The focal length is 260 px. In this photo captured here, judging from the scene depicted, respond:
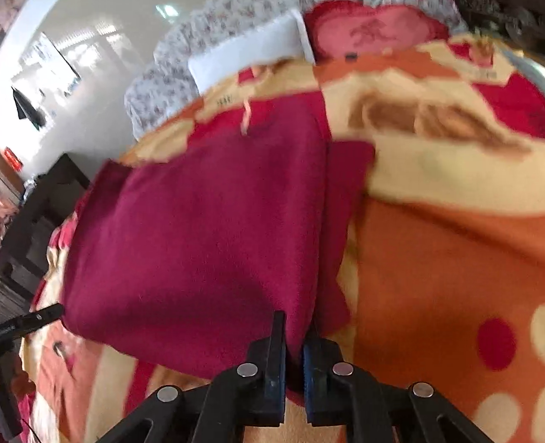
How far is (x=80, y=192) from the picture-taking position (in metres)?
1.637

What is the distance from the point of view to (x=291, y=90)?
1.310 ft

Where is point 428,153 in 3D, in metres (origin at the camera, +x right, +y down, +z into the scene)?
(0.126, -0.060, 0.179)

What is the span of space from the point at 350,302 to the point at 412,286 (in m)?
0.041

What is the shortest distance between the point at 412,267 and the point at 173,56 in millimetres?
1032

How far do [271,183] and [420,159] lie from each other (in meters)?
0.121

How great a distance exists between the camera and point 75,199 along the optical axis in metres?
1.688

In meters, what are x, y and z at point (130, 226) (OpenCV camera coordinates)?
(-0.137, 0.001, 0.222)

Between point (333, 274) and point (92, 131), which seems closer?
point (333, 274)

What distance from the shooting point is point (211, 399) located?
0.186 ft

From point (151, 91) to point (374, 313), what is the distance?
107.5cm

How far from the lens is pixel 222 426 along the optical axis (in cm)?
4.8

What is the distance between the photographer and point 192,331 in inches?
5.80

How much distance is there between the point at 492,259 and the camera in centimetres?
12.2

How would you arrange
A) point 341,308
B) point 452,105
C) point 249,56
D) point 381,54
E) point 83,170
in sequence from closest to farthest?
point 341,308 → point 452,105 → point 381,54 → point 249,56 → point 83,170

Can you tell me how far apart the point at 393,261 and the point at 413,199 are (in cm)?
4.8

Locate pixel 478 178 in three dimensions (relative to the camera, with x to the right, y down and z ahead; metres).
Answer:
(0.159, -0.040, 0.152)

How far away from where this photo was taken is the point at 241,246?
0.496ft

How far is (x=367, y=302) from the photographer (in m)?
0.147

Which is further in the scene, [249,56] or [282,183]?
[249,56]

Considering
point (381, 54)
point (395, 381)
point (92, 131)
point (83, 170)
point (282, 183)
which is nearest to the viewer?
point (395, 381)

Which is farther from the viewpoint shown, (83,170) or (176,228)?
(83,170)
